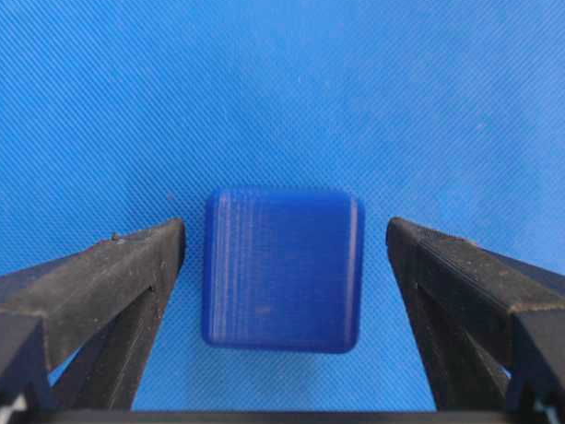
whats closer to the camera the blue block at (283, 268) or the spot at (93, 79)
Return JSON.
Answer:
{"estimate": "blue block at (283, 268)"}
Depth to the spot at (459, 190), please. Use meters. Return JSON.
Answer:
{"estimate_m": 0.187}
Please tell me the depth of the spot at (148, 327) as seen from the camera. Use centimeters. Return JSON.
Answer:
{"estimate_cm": 14.2}
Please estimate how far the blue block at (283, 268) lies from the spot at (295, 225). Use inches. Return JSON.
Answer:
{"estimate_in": 0.4}
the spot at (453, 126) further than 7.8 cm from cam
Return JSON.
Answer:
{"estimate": true}
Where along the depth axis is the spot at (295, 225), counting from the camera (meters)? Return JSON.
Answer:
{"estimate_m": 0.147}
